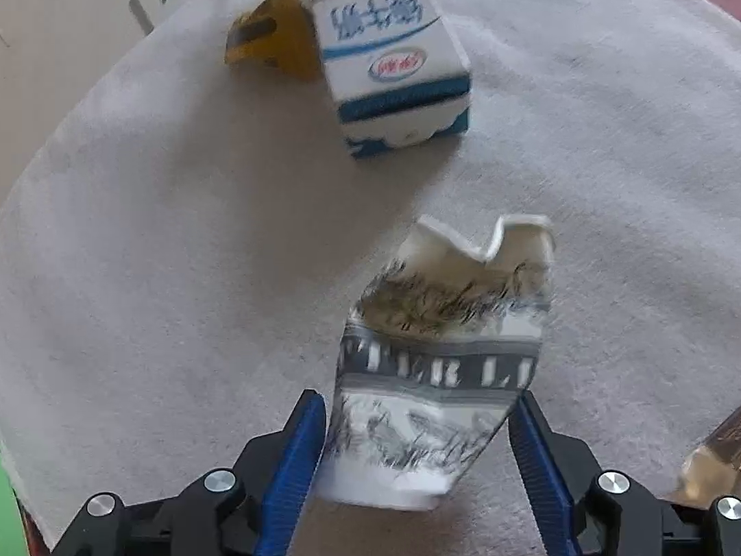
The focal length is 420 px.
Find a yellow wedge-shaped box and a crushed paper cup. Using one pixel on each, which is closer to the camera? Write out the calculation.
Yellow wedge-shaped box: at (273, 35), depth: about 16.2 cm
Crushed paper cup: at (436, 376), depth: about 10.6 cm
Compare the depths: 10.6 < 16.2
Answer: crushed paper cup
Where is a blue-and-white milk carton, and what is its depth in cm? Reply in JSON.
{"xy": [389, 55], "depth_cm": 13.9}
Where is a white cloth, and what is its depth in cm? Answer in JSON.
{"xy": [656, 164], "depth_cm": 16.4}
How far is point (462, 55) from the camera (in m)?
0.14
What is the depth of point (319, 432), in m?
0.11
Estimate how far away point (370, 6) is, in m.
0.15
